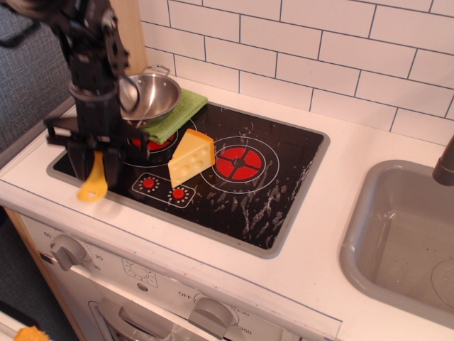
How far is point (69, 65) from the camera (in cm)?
37.9
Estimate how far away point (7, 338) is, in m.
0.26
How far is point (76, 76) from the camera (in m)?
0.37
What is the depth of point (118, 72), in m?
0.38
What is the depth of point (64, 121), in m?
0.42
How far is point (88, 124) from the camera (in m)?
0.41
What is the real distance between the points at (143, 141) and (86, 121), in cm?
5.6
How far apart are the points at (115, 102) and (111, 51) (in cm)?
7.3
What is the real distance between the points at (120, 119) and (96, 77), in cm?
7.0
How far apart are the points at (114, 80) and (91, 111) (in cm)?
3.8
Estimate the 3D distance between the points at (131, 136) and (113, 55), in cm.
8.4
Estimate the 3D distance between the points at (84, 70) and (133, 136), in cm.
7.8
